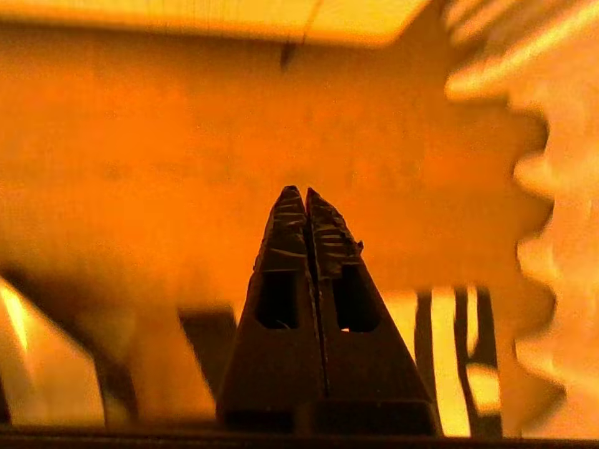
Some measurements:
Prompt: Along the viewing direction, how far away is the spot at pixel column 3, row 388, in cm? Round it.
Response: Approx. 40 centimeters

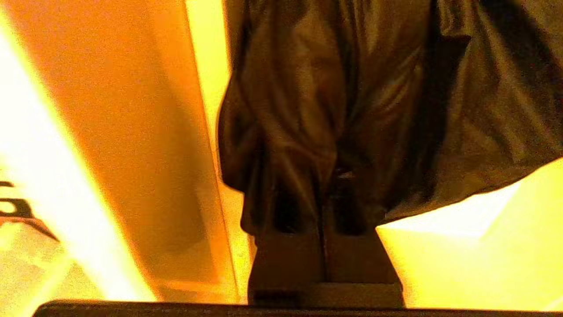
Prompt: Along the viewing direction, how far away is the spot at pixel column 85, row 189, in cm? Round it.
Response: Approx. 7 centimeters

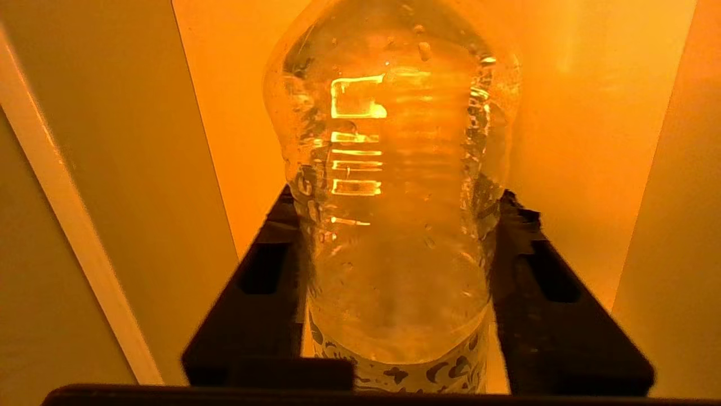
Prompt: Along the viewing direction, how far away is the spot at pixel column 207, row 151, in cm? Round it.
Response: Approx. 16 centimeters

